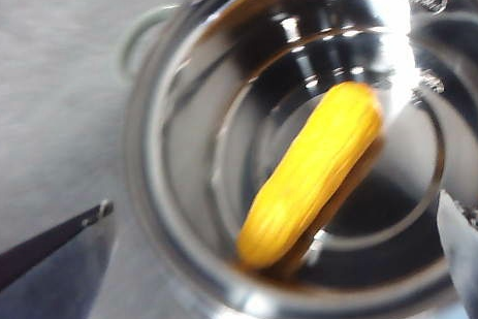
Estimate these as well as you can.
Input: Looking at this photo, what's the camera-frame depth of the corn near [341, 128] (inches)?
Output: 11.1 inches
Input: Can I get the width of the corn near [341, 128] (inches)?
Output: 1.5 inches
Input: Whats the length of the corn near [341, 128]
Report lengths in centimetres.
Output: 13.3 centimetres
